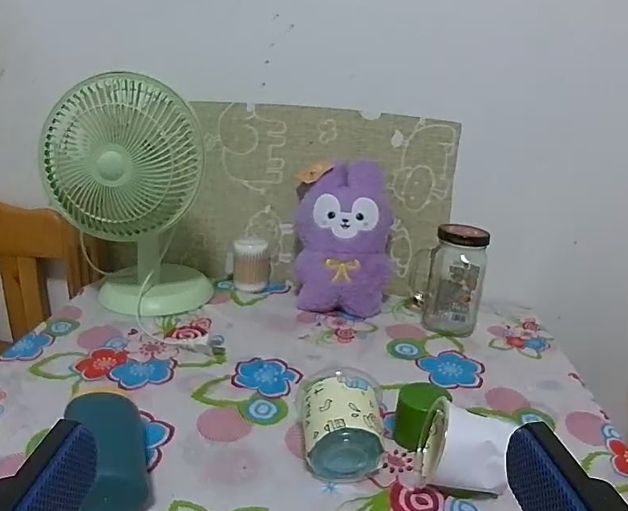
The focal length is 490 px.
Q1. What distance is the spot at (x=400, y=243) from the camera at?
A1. 780 millimetres

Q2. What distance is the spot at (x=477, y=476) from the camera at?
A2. 335 millimetres

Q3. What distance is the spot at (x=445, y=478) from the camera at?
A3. 339 millimetres

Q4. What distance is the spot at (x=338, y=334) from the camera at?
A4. 645 millimetres

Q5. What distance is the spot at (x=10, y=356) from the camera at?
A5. 507 millimetres

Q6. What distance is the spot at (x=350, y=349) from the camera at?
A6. 603 millimetres

